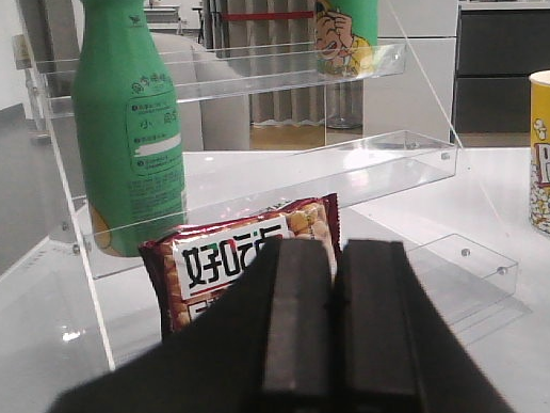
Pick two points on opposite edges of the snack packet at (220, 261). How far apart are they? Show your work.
True size ≈ 14.0 cm
Opposite edges: (155, 288), (338, 213)
Size in the image = √((338 − 155)² + (288 − 213)²) = 198 px
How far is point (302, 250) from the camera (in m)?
0.108
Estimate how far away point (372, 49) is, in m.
0.513
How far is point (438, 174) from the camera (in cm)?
51.0
